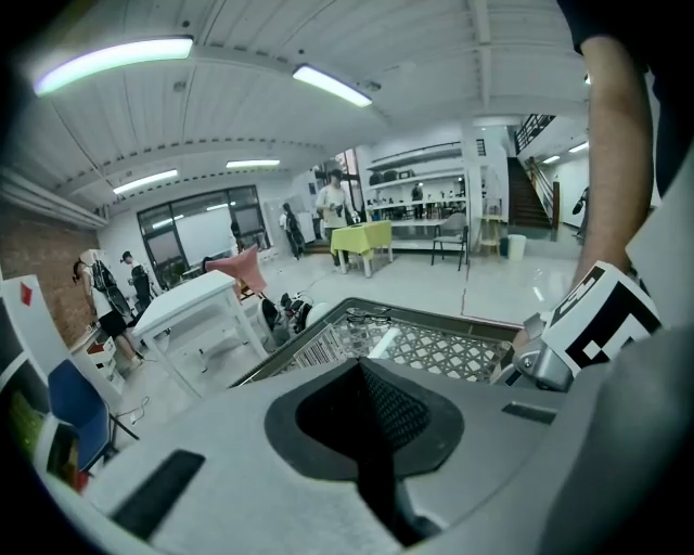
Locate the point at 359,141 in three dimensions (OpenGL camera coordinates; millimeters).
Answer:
(155, 3573, -3543)

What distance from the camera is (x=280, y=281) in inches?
117.49

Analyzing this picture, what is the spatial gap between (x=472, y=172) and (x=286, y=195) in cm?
535.1

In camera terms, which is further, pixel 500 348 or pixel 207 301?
pixel 207 301

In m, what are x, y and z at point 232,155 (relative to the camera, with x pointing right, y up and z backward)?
(-2.628, 2.681, -2.591)

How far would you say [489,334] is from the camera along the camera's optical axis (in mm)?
335

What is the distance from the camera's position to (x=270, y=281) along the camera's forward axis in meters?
3.08

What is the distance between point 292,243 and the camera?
461.5cm

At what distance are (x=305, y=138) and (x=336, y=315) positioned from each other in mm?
4125

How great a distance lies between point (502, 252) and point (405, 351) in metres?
3.35

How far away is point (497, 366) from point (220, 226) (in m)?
5.72

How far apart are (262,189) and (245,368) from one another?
5.25m

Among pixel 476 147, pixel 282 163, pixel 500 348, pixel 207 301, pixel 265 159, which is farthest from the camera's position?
pixel 282 163

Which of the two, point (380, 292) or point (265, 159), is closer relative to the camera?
point (380, 292)

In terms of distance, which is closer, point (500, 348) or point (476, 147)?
point (500, 348)

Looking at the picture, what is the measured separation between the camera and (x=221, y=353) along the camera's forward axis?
1.34 meters

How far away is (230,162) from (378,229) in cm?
315.3

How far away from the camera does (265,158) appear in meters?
2.91

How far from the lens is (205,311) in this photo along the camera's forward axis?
90.0 cm

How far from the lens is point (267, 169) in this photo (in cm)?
430.8

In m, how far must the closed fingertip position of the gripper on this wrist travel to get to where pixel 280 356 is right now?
0.41

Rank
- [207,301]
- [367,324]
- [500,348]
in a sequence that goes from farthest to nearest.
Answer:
[207,301] → [367,324] → [500,348]

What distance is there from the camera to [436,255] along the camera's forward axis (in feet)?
9.52

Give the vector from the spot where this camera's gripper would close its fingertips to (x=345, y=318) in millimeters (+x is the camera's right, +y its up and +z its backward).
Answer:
(-35, -81, -434)

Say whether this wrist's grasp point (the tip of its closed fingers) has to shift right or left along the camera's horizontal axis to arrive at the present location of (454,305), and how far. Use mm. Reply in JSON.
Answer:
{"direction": "right", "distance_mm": 1029}

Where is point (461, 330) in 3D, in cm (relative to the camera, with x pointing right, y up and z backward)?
(28.8, -13.8, -38.3)

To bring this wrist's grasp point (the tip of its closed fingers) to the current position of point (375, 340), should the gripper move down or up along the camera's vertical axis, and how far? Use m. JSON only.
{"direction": "down", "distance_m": 0.118}
